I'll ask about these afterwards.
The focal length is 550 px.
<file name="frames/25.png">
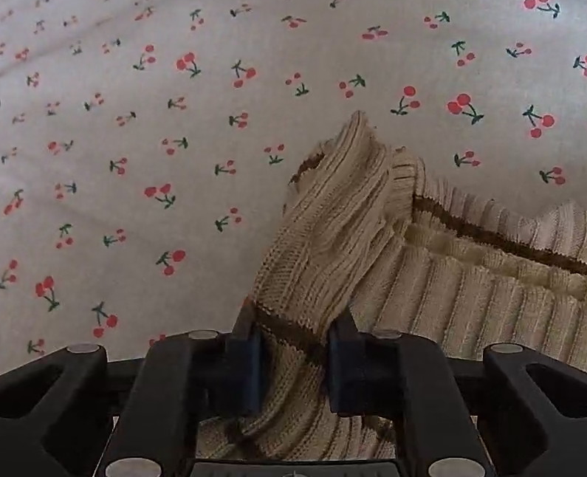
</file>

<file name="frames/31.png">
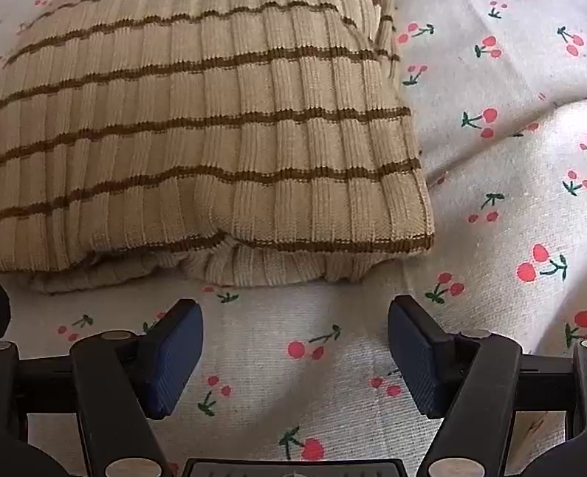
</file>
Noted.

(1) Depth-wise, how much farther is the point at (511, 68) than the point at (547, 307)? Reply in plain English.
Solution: Roughly 54 millimeters farther from the camera.
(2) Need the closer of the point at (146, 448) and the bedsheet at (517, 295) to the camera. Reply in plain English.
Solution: I'd say the point at (146, 448).
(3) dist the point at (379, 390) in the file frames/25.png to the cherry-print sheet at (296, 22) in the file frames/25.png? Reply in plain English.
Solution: About 247 millimeters, straight-line.
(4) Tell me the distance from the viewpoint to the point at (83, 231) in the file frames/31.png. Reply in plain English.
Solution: It's about 181 millimeters away.
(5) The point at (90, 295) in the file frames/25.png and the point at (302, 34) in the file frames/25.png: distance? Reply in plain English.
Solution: Just about 176 millimeters.
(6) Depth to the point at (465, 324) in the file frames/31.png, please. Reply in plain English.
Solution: 157 millimeters, roughly.
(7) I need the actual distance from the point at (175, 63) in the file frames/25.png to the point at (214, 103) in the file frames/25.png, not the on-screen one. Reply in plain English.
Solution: It's about 43 millimeters.
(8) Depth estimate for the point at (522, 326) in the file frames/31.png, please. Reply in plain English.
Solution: Close to 154 millimeters.
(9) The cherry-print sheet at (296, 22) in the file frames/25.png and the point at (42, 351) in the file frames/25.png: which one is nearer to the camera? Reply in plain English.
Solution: The point at (42, 351) in the file frames/25.png, it seems.
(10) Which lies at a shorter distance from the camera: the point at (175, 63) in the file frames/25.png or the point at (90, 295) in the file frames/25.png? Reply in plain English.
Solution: Closer: the point at (90, 295) in the file frames/25.png
